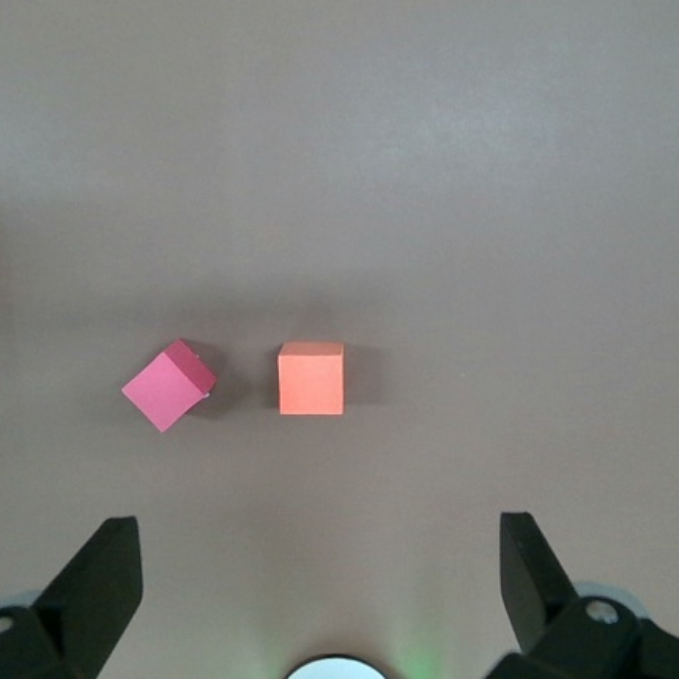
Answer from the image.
Can you estimate how wide the pink block located at <174, 383> actually is in inches? -> 2.9
Find the real distance, not the image one, between the orange cube located at <311, 367> and the pink block located at <174, 383>. Answer in inches. -> 5.3
